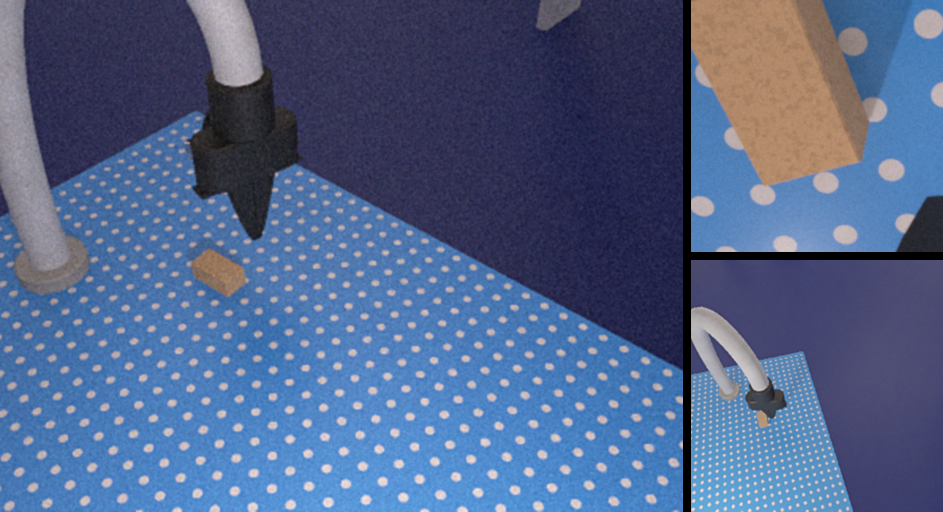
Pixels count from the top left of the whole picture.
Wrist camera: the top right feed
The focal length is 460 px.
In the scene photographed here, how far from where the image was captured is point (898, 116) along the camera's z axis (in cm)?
15.9

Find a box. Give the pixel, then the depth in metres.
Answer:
[777, 71], 0.130 metres

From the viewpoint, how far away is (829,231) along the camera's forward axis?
0.621 ft

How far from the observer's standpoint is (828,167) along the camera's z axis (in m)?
0.142

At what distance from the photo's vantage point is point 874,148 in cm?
16.7
